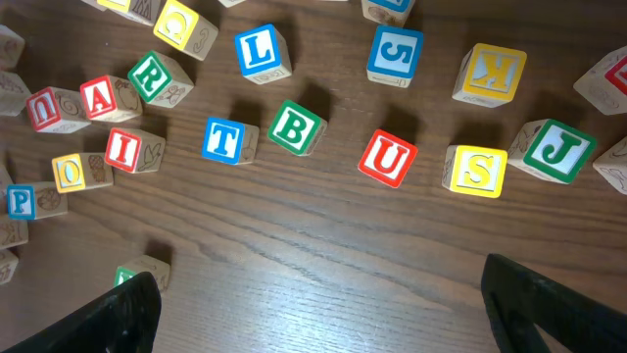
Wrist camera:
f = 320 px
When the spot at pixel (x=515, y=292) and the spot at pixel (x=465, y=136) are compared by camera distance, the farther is the spot at pixel (x=465, y=136).
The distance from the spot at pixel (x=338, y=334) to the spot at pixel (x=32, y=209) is 28 cm.
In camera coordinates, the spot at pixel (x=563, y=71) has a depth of 21 cm.
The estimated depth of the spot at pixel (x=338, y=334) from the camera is 26 cm.
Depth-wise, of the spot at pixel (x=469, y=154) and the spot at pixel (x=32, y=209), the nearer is the spot at pixel (x=469, y=154).
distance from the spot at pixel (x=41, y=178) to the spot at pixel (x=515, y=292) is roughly 39 cm
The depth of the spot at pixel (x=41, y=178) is 31 cm.
